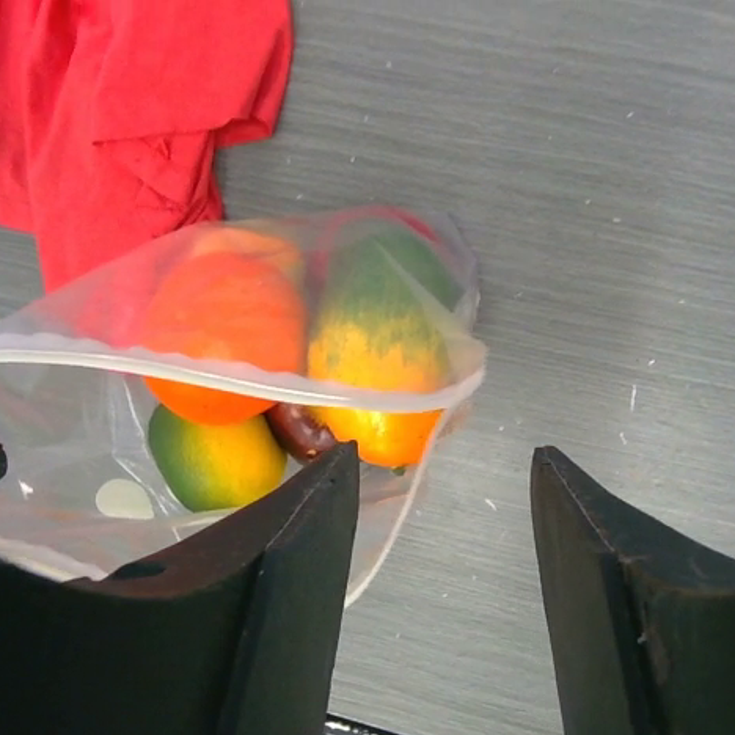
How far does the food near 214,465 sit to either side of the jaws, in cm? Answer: Left by 11.3 centimeters.
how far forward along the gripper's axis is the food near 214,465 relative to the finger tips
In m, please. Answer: ~0.078 meters.
